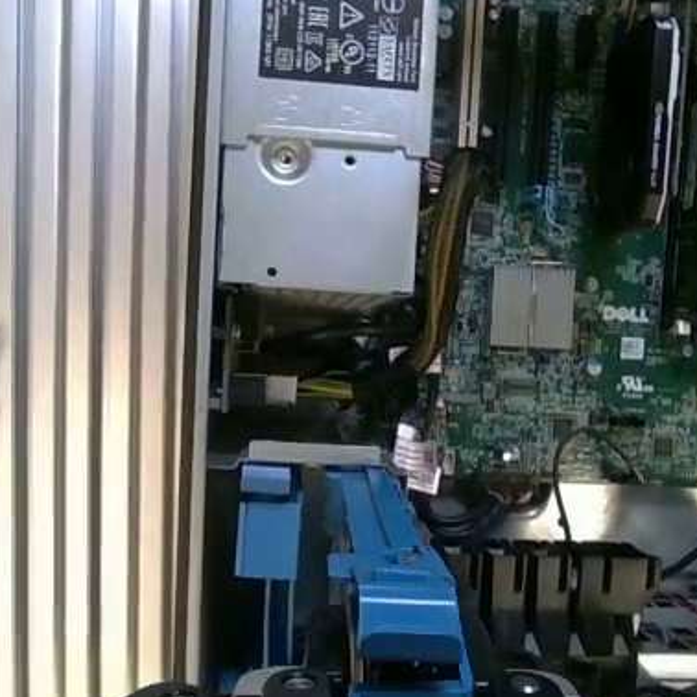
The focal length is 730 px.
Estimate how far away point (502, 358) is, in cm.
39.1
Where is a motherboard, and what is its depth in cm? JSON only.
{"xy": [696, 279], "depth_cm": 36.9}
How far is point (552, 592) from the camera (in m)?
0.323
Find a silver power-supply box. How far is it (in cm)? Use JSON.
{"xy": [330, 34], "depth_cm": 22.6}
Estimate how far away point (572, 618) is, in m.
0.326
